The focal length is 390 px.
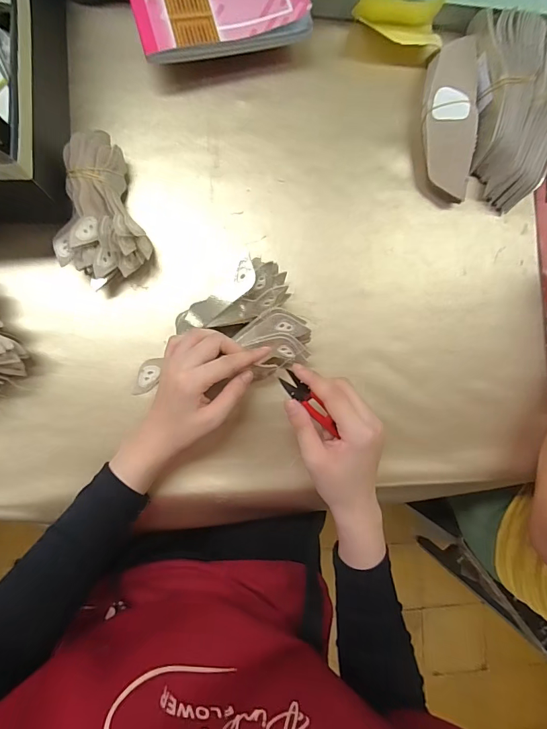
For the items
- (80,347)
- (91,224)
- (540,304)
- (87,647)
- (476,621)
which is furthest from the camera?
(476,621)

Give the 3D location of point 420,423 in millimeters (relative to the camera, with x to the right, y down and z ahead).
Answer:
(164, 67, 435)

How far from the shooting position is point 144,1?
36.9cm

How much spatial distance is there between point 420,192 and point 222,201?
0.224 m

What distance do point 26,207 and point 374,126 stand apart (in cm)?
44.8

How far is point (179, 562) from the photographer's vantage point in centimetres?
41.9

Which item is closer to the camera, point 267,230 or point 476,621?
point 267,230

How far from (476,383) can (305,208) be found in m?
0.277

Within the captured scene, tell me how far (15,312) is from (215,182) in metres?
0.246

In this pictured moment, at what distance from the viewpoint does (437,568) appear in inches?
43.88

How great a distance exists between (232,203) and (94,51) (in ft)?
0.696

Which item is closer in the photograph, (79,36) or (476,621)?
(79,36)

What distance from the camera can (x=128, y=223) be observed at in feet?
1.195

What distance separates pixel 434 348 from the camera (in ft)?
1.445

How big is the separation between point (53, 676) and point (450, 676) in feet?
4.224

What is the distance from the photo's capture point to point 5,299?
15.50 inches

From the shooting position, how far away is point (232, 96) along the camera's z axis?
16.52 inches

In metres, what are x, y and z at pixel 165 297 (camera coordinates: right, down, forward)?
(-0.115, -0.072, 0.414)

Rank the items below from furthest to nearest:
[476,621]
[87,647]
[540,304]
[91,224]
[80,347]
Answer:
1. [476,621]
2. [540,304]
3. [80,347]
4. [91,224]
5. [87,647]

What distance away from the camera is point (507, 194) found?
433mm

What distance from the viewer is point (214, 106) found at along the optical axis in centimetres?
41.9

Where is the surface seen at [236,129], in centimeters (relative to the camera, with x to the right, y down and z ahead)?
(-3.9, -25.3, 41.9)
